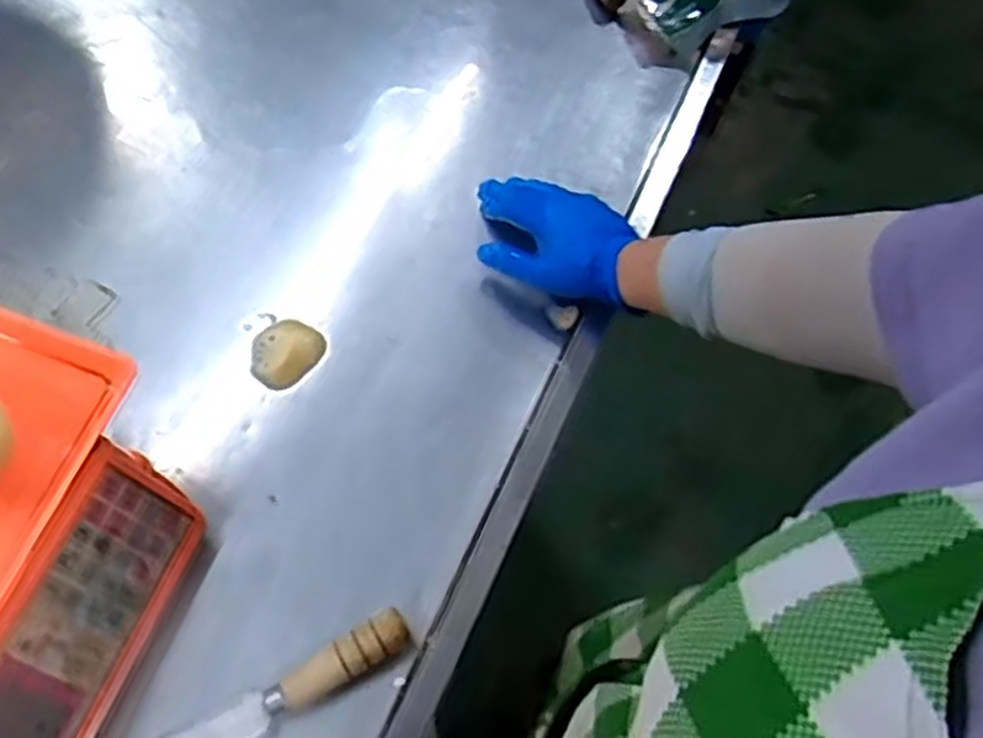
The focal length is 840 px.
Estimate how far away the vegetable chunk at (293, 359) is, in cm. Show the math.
Opposite edges: (312, 326), (258, 381)
Real span ≈ 6.2 cm
Span in the image = √((312 - 258)² + (381 - 326)²) = 77 px
Depth = focal length × real span / span in the image = 840 × 6.2 / 77 = 67.6 cm
